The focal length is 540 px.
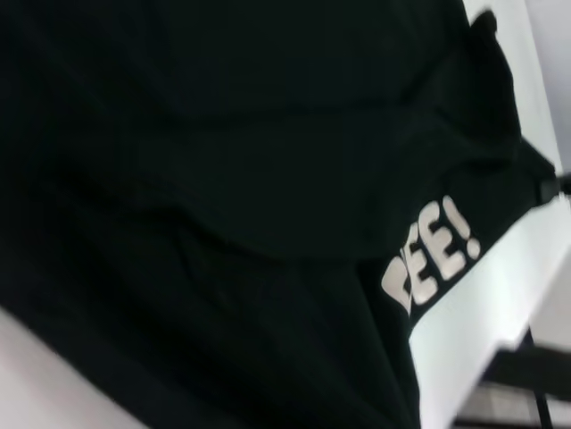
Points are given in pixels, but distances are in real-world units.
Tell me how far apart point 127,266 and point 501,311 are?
41.7cm

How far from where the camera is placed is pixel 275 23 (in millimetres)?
305

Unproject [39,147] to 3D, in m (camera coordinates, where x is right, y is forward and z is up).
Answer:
(-0.081, 0.186, 0.024)

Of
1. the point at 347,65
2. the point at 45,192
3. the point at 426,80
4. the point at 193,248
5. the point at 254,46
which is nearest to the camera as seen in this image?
the point at 45,192

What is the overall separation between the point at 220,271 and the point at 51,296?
0.075m

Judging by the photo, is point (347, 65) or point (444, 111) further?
point (444, 111)

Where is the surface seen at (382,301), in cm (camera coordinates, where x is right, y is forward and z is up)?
(6.4, 33.6, -5.2)

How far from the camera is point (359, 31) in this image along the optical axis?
15.00 inches

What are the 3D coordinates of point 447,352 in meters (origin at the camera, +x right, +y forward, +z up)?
(0.125, 0.409, -0.101)

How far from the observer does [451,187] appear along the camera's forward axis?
0.463 metres

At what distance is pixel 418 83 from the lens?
446mm

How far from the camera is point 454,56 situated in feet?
1.668

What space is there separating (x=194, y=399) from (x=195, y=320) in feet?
0.100

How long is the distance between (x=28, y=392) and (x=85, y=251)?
0.159 ft

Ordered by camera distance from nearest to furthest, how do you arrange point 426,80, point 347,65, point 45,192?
point 45,192, point 347,65, point 426,80

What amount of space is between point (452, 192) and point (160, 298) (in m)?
0.324

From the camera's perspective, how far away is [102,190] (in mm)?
199

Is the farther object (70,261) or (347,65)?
(347,65)

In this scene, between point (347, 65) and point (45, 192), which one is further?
point (347, 65)

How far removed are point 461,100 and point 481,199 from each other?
0.306 feet

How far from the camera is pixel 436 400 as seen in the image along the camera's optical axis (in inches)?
15.01

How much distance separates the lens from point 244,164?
0.263m

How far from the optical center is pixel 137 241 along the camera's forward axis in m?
0.204
